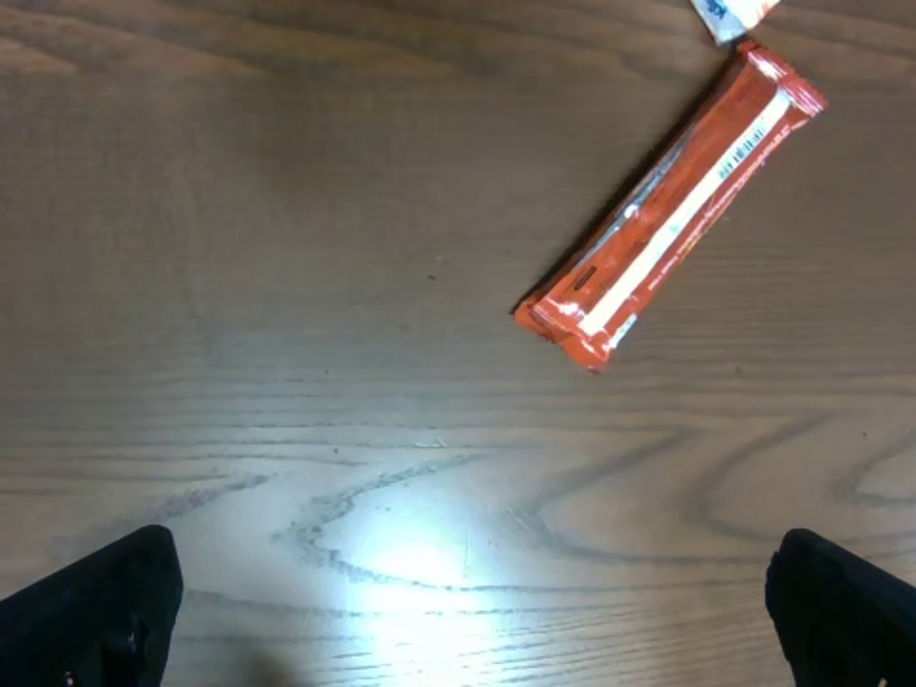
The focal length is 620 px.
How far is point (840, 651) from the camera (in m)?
0.080
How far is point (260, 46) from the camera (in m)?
0.267
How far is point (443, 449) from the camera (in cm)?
30.6
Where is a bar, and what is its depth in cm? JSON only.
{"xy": [670, 207], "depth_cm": 29.5}
